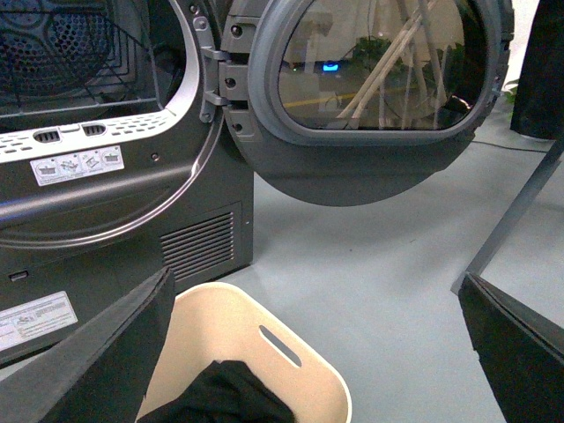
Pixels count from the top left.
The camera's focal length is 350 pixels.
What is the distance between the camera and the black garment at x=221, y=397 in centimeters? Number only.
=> 49.6
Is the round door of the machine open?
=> Yes, it's open.
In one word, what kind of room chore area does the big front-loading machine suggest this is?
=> Laundry
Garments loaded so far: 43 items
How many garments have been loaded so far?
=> 43 items
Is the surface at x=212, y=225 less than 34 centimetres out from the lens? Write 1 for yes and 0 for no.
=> 0
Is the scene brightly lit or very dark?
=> Brightly lit
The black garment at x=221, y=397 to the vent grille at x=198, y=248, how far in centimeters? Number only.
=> 31.9
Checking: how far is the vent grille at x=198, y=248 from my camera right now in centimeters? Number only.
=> 73.6
